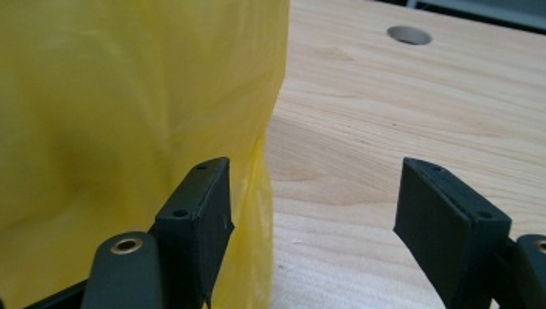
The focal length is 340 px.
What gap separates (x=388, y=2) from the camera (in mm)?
1777

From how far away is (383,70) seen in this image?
1.029 feet

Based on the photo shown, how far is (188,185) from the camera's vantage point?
3.26 inches

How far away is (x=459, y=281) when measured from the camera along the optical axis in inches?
2.70

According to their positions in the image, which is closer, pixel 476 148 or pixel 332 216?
pixel 332 216

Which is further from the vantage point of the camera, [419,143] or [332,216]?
[419,143]

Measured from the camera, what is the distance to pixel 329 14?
40.5cm

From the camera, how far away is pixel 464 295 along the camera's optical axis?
6.9 centimetres

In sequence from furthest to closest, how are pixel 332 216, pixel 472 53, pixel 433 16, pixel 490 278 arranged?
1. pixel 433 16
2. pixel 472 53
3. pixel 332 216
4. pixel 490 278

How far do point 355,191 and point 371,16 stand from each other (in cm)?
28.7

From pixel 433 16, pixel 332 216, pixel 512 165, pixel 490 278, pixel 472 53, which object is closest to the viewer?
pixel 490 278

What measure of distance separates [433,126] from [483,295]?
0.209 metres

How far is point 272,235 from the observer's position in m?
0.181

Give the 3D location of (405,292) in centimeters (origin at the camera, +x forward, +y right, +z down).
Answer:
(16.0, 6.5, 6.7)

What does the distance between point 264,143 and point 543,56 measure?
13.19 inches

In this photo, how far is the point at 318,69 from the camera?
1.018 feet

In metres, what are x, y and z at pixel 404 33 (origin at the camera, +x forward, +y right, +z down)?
(0.376, 0.148, -0.136)

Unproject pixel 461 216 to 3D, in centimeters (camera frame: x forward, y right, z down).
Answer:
(6.8, 3.9, 1.3)

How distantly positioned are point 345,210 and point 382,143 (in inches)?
2.73

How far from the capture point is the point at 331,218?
19.1 centimetres

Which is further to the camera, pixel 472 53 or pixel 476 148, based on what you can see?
pixel 472 53

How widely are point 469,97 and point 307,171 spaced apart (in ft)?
0.576

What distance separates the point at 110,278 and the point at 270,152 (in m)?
0.174
